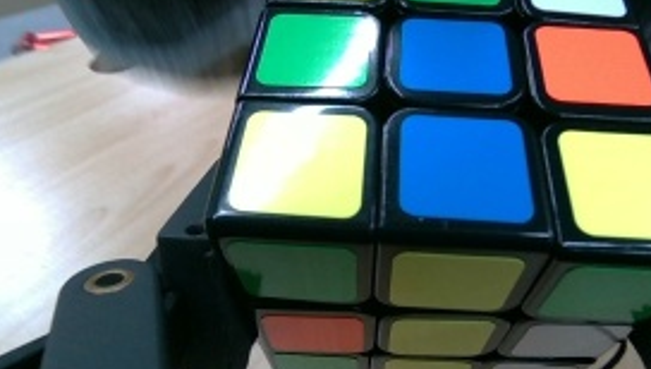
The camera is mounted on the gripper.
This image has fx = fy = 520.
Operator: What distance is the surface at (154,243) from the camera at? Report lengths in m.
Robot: 0.279 meters.
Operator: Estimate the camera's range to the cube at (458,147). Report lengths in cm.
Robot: 7.2 centimeters.
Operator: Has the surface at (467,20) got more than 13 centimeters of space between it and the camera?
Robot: No.
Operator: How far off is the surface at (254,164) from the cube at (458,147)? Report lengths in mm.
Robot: 29 millimeters.
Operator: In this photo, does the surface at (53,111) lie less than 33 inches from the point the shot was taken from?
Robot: Yes.
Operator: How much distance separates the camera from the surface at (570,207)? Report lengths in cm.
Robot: 6.6 centimeters.
